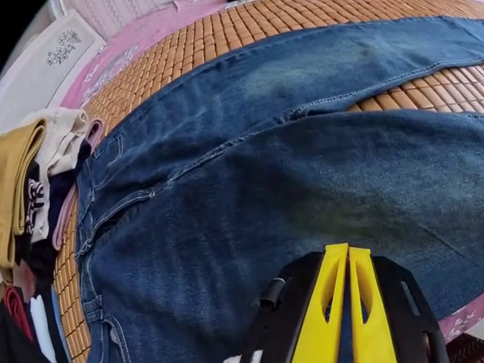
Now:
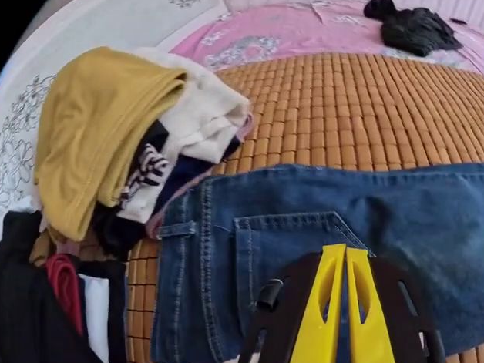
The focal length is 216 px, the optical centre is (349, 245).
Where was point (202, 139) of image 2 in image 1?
[60, 156]
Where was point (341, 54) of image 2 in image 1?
[181, 29]
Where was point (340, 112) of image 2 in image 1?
[165, 76]
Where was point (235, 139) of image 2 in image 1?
[85, 143]
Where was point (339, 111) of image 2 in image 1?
[164, 75]
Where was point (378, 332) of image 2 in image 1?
moved
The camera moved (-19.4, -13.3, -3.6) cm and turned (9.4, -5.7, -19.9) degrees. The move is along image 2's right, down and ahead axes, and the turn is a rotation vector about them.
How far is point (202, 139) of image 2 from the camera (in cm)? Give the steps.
Same point in image 1: (60, 156)
Lens distortion: too large to triangulate
Depth ≈ 24.3 cm
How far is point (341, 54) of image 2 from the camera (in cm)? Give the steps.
Same point in image 1: (181, 29)
Lens distortion: too large to triangulate
Depth ≈ 49.1 cm
